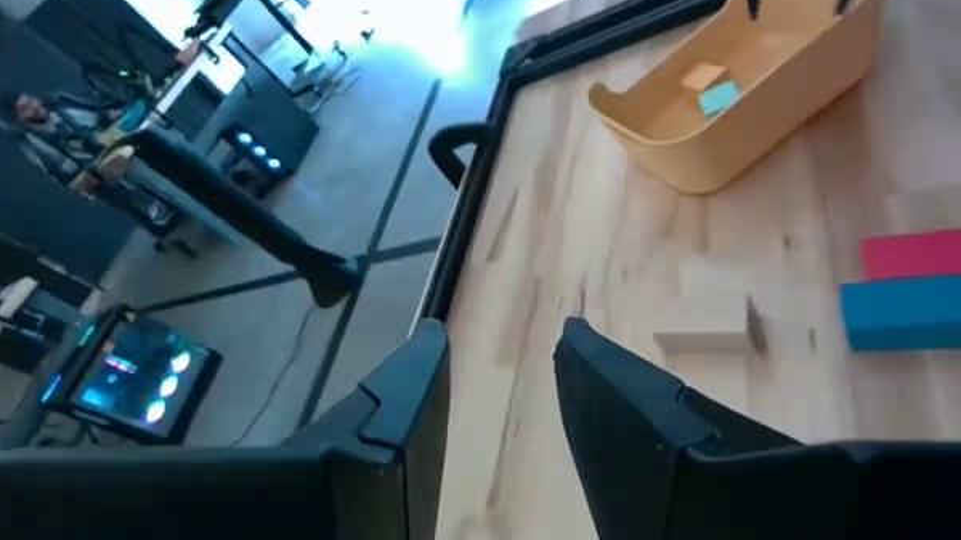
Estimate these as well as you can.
Left/right direction to push the red bar to the pale wooden block at [706, 322]: left.
Horizontal side of the fingertips where the blue block at [902, 313] appears: right
